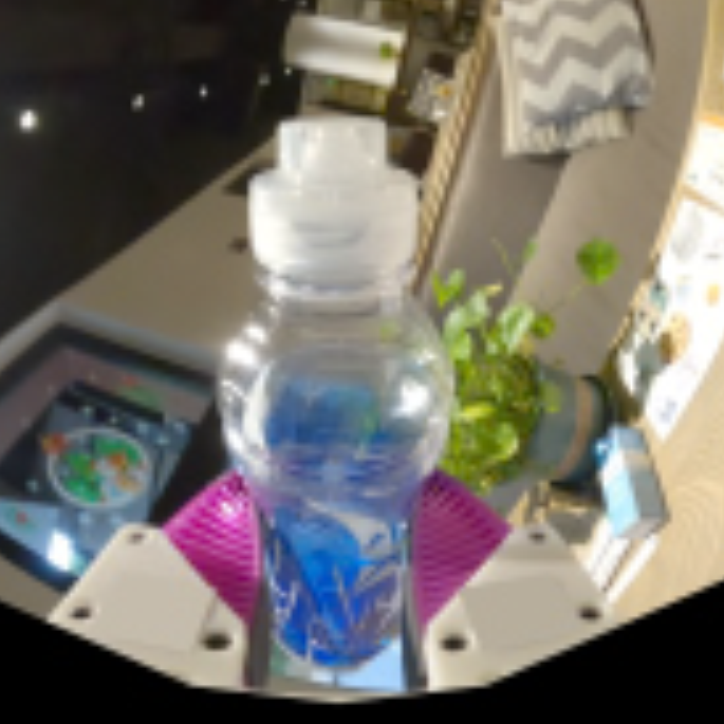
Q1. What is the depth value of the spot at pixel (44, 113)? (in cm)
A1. Close to 190.2 cm.

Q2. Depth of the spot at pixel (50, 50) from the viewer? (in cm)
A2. The depth is 170.5 cm.

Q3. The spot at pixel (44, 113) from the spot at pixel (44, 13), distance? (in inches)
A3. Around 24.8 in.

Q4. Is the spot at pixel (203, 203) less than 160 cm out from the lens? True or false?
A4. False.

